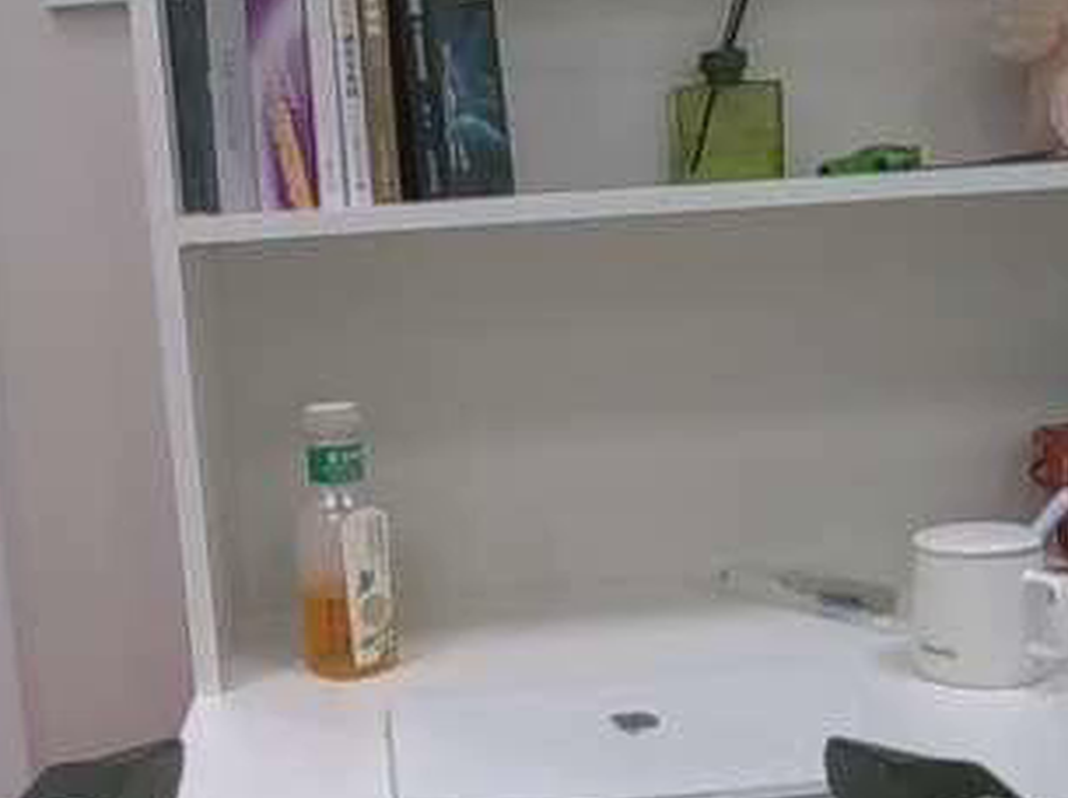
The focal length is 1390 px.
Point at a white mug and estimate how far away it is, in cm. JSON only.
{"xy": [996, 614], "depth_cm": 90.2}
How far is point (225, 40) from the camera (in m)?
1.01
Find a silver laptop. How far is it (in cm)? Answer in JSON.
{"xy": [691, 743], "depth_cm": 82.1}
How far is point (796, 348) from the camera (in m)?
1.24
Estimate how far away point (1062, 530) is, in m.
1.20
